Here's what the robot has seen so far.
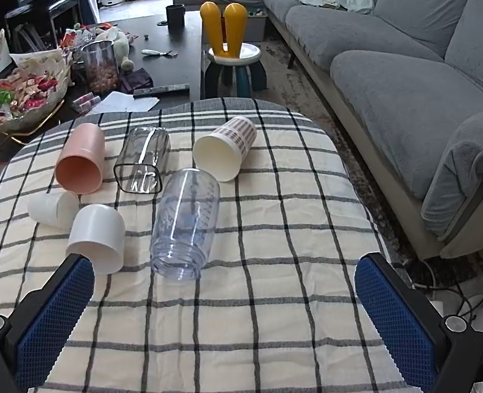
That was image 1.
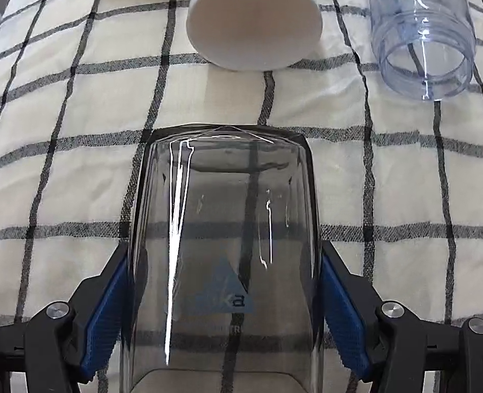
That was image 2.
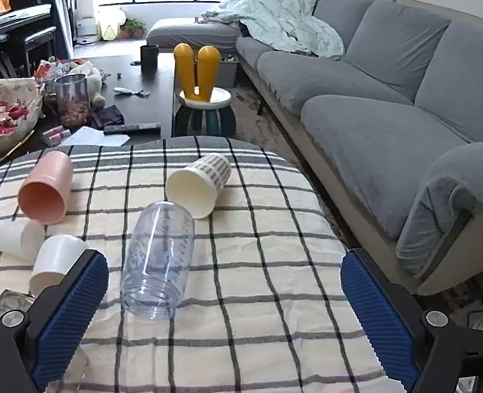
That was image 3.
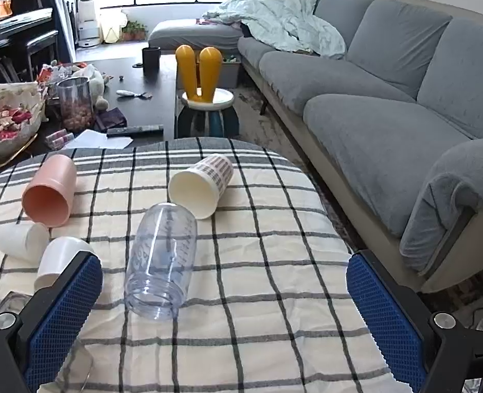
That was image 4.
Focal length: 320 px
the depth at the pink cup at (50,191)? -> 392 millimetres or so.
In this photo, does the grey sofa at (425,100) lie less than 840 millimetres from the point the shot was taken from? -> No.
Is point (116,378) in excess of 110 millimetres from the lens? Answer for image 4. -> Yes.
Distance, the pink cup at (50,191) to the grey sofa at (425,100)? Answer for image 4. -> Roughly 1448 millimetres in a straight line.
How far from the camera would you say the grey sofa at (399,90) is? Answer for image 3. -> The depth is 1408 millimetres.
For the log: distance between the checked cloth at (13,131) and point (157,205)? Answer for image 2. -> I'd say 140 millimetres.
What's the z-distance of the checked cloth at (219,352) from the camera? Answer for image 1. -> About 290 millimetres.
